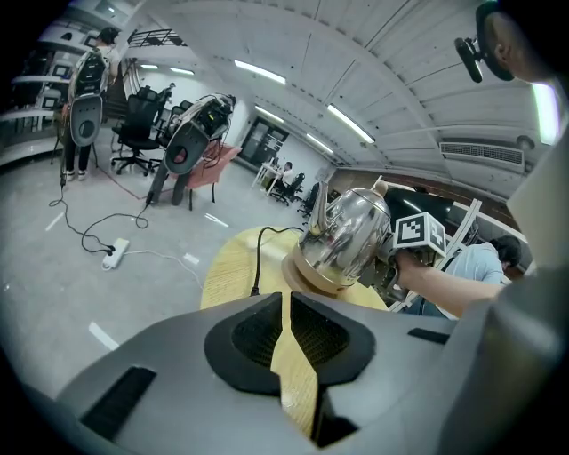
Along the viewing direction, how far away is the point at (324,211), in feet? Reply in plain English.
Depth: 0.7 feet.
Can you tell how far the point at (308,124) is from the camera, in feet? Reply in plain English.
Its depth is about 14.3 feet.
What is the distance between the point at (244,103) and the point at (308,124), measured point to point, in feet? Reply in plain English.
8.1 feet or so.
please estimate depth for the point at (266,204)
I need it in feet. Reply in plain English.
The point at (266,204) sits about 10.4 feet away.
